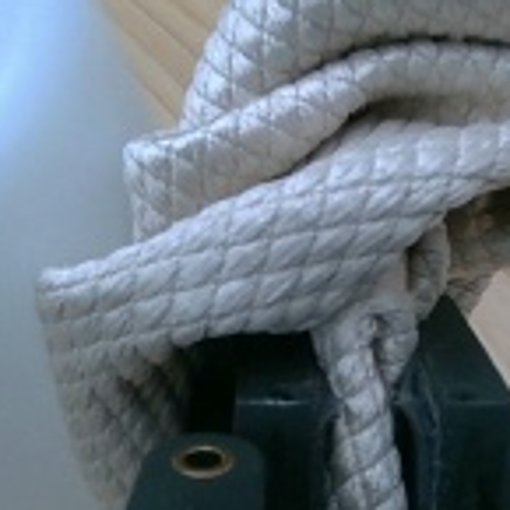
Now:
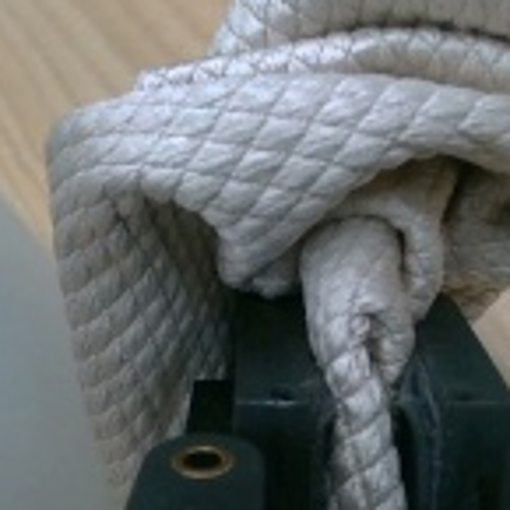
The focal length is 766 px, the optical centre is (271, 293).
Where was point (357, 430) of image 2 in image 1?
moved
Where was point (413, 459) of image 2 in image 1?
on the gripper
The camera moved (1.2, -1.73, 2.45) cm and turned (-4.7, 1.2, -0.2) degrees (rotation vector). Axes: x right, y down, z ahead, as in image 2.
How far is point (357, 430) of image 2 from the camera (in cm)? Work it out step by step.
Match in image 1: it moved, so can't triangulate
Estimated depth: about 7.9 cm
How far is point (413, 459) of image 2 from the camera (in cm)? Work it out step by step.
Match in image 1: it moves with the camera, so can't triangulate
Estimated depth: about 8.1 cm
